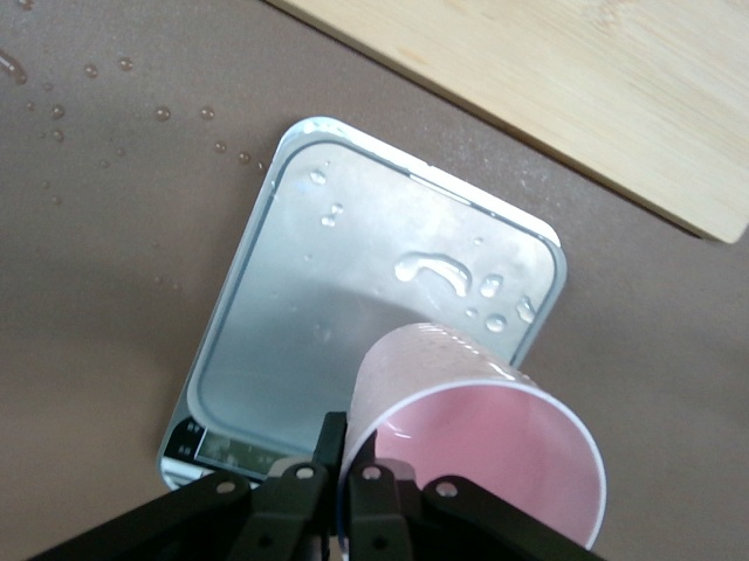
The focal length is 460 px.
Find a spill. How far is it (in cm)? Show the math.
Position in the image: (412, 263)
Edges: (399, 261), (471, 280)
Size in pixels = √((471 - 399)² + (280 - 261)²) = 74 px
Physical size ≈ 3.4 cm
Depth = focal length · physical size / size in pixels = 460 · 3.4 / 74 = 21.1 cm
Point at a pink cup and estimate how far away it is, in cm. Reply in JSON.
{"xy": [451, 411], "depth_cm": 21.9}
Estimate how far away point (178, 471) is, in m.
0.23
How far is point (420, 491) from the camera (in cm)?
11.4
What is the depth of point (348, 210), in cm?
19.0
